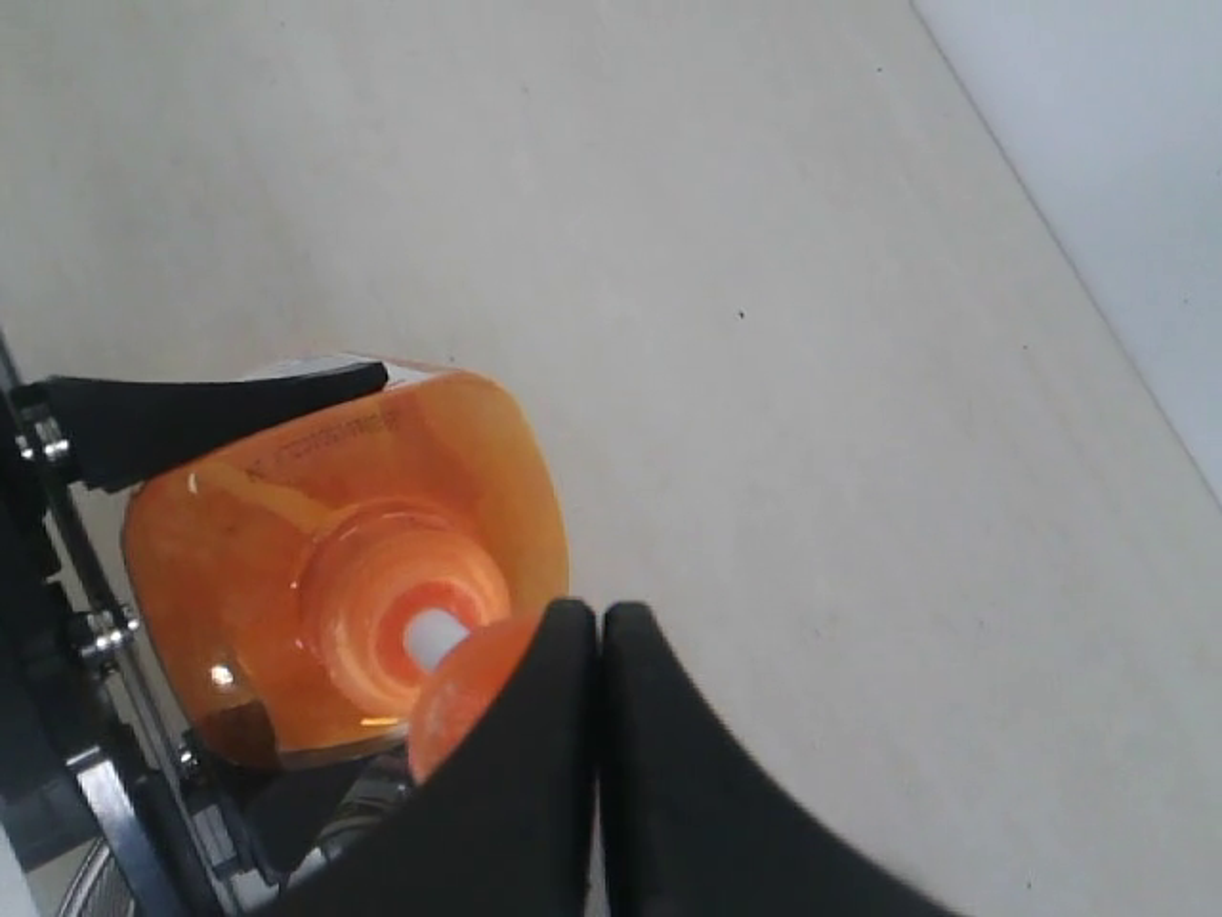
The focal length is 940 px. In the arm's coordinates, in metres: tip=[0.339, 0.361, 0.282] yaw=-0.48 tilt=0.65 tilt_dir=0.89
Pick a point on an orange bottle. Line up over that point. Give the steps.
Orange bottle: pixel (252, 554)
Where the gripper would land: (483, 680)
Error right in the picture ≈ -0.055 m
Error up in the picture ≈ 0.021 m
Picture right, in the arm's axes = (cos(yaw), sin(yaw)) = (cos(-0.48), sin(-0.48)) = (0.887, -0.462)
Picture up, in the arm's axes = (-sin(yaw), cos(yaw)) = (0.462, 0.887)
Move = error right × picture right + error up × picture up = -0.055 × (0.887, -0.462) + 0.021 × (0.462, 0.887) = (-0.039, 0.044) m
Target = tip + move = (0.339, 0.361) + (-0.039, 0.044) = (0.300, 0.405) m
Distance to move = √((-0.039)² + 0.044²) = 0.059 m
Lined up already (within 0.02 m)? 0.059 ≥ 0.02, so no
